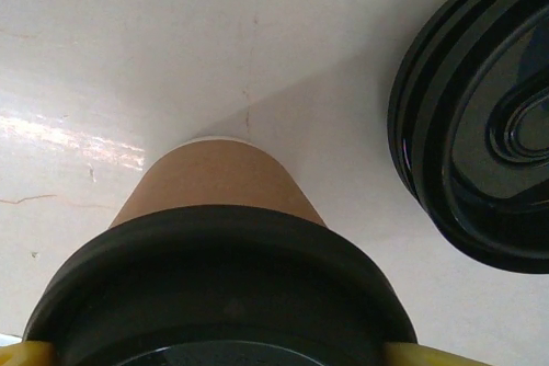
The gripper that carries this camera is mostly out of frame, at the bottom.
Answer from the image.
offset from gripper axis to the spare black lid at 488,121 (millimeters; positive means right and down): [83, -37]
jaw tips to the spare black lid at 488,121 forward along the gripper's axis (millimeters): 61
